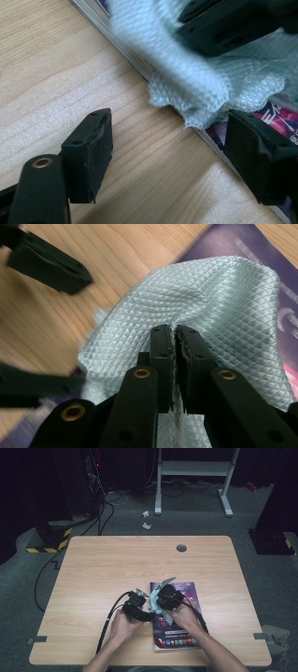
Let me know the depth of the cloth at (219, 294). Use m. No need to be exact. Number only.
0.10
How far into the scene is the spot at (145, 281), counting from the camera? Use m. No need to be exact. Number only.
0.10
Length of the straight line joining the spot at (170, 330) and the cloth at (219, 294)? Use m. No need to be exact. Number only.
0.03
Check whether the distance from the camera to the spot at (141, 338) is below 0.2 meters.
yes
Could you work out the distance between the spot at (93, 340) and the spot at (87, 326)? Use m. No need to be exact. Number only.
0.04
How far away from the viewer does the spot at (87, 326) sit? Use m. No need to be exact. Number only.
0.13
